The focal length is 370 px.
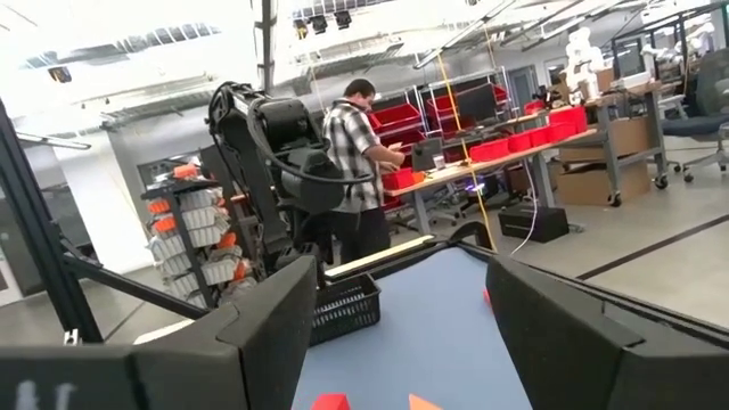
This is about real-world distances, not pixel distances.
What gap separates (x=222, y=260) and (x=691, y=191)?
3783 millimetres

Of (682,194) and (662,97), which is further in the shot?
(662,97)

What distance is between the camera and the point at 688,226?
2.431 m

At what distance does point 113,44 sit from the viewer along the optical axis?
339.8 centimetres

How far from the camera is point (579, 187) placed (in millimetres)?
3410

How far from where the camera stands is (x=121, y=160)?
15.190 ft

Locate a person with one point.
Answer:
[359,171]

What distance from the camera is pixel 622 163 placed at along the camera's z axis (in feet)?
10.215

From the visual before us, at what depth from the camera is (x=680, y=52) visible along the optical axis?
381.4cm

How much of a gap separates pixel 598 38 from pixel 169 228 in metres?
5.258

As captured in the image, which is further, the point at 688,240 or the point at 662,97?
the point at 662,97

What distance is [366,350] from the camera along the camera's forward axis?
49.3cm

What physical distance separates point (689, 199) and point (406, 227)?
2448 mm

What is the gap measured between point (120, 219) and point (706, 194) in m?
6.096

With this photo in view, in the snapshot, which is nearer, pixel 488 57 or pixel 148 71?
pixel 148 71

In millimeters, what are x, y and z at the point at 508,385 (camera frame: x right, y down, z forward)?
(140, 175, 359)

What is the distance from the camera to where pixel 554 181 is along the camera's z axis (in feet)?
11.848

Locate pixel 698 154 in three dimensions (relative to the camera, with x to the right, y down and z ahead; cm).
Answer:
(317.0, -50.1, 347.3)
